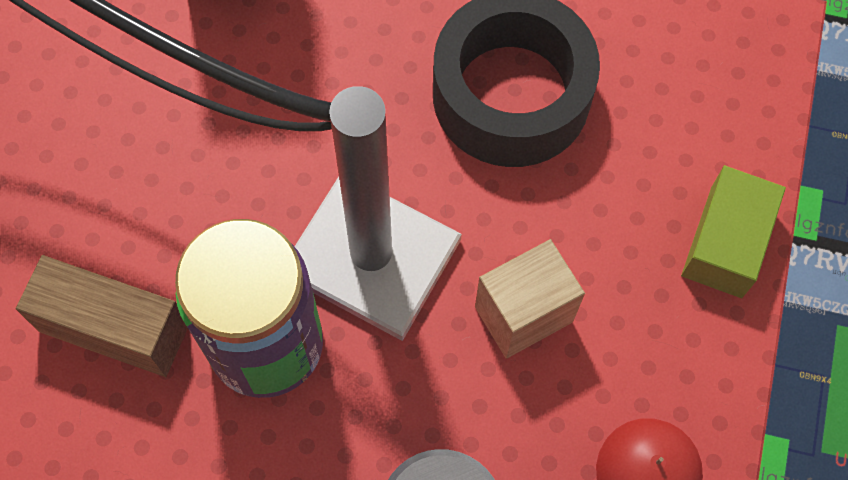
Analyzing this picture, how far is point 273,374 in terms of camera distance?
28.84 inches

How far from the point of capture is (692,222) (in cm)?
83.0

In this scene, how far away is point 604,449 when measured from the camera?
73.6 centimetres

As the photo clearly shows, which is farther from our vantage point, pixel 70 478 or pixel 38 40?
pixel 38 40

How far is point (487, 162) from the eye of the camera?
2.766 feet

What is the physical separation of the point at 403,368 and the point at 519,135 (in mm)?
168

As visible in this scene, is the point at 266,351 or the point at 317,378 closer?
the point at 266,351

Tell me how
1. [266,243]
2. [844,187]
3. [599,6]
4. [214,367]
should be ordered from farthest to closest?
1. [844,187]
2. [599,6]
3. [214,367]
4. [266,243]

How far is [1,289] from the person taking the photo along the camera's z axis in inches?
31.89

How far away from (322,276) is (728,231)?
0.26 m

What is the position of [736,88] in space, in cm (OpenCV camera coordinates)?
(22.0, -10.6, 86.5)

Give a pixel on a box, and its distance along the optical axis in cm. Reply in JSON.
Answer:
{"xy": [733, 232], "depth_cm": 78.7}

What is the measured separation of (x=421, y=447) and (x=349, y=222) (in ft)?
0.51

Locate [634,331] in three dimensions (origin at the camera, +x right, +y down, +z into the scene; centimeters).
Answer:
(13.7, 6.0, 80.3)

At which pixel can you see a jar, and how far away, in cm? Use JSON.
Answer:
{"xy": [250, 307], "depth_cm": 66.5}

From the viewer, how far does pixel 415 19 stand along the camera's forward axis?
2.897ft

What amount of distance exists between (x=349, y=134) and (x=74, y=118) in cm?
32.1

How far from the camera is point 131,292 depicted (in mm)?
755

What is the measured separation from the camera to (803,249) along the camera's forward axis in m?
1.77
